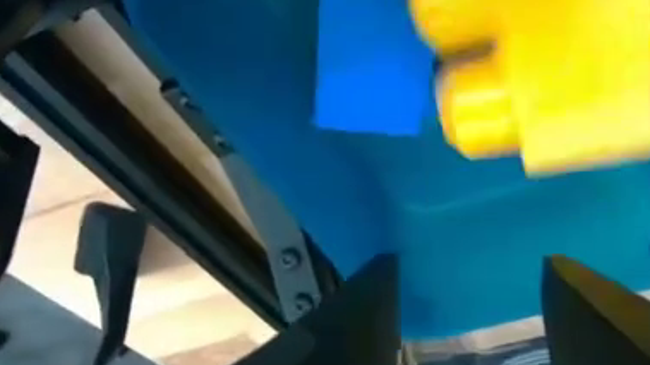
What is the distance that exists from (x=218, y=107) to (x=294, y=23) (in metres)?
0.045

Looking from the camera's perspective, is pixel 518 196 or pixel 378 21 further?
pixel 518 196

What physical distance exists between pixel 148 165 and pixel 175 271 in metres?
0.100

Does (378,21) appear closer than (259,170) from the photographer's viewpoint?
Yes

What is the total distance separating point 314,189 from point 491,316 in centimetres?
9.7

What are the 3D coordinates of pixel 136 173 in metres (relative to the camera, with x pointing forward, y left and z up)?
(0.242, 0.076, 0.004)

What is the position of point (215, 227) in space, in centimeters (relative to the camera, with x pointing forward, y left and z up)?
(27.1, 5.0, -2.1)

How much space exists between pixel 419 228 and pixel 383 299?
7.47 inches

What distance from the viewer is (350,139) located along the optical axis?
23.9 cm

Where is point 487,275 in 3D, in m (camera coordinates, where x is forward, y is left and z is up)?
(0.245, -0.074, -0.042)

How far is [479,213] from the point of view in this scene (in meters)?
0.262

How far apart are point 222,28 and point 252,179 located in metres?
0.060

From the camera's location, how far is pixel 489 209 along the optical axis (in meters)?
0.260

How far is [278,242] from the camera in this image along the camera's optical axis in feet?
0.754

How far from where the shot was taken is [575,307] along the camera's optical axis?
82 millimetres

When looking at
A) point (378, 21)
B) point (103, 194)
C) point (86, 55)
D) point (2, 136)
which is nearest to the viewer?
point (2, 136)

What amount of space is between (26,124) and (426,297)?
183mm

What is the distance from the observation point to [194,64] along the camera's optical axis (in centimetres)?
17.4

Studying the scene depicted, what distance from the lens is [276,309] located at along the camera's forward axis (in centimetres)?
30.3

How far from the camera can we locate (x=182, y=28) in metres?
0.170

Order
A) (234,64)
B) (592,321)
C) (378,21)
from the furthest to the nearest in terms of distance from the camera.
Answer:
(234,64) → (378,21) → (592,321)

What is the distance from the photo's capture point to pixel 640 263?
0.208m

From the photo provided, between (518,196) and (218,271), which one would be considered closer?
(518,196)
